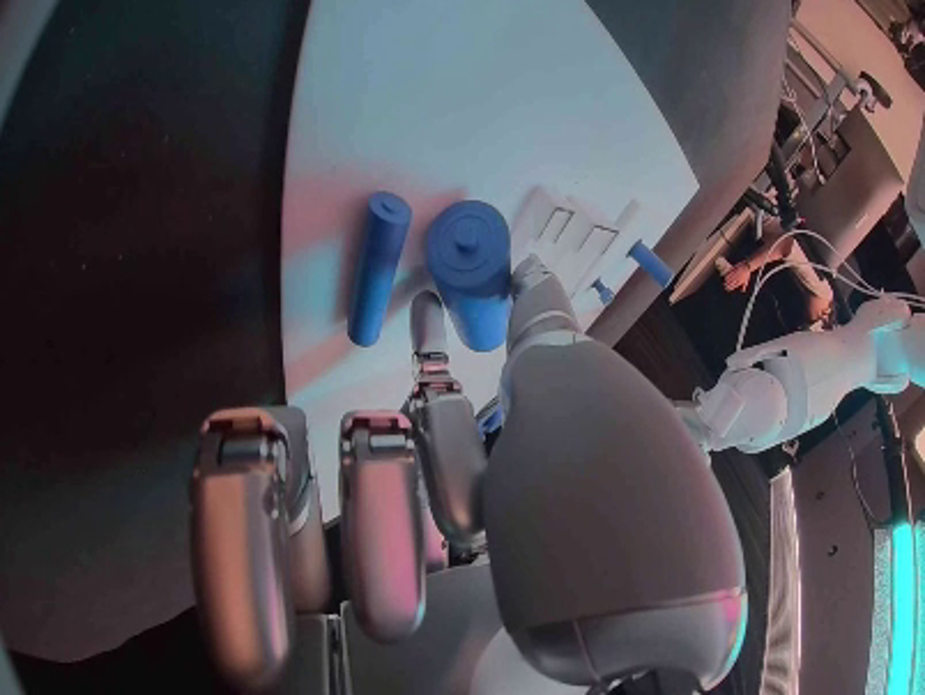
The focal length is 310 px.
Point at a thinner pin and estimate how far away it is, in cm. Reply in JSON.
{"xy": [373, 265], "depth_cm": 9.1}
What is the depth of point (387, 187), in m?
0.089
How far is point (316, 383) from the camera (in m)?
0.133
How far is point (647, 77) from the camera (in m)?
0.116
